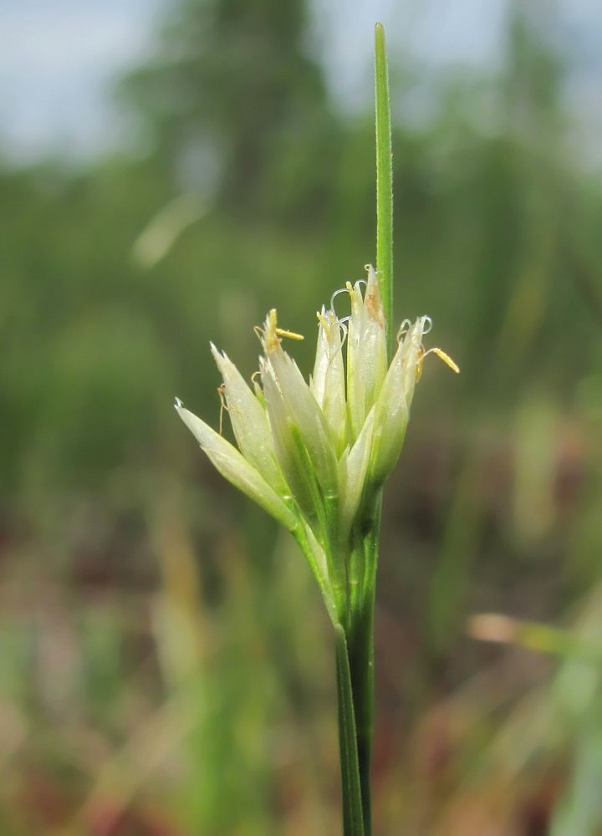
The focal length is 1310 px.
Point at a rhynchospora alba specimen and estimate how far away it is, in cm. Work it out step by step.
Position in the image: (321, 430)
Opposite edges: (331, 618), (369, 267)
Apparent span = √((369 - 331)² + (618 - 267)²) = 353 px
Real span ≈ 1.1 cm
Depth = focal length · real span / apparent span = 1310 · 1.1 / 353 = 4.1 cm
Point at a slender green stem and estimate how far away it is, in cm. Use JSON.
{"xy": [385, 181], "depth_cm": 3.6}
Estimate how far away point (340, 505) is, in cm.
3.8
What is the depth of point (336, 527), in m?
0.04
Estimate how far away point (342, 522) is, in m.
0.04
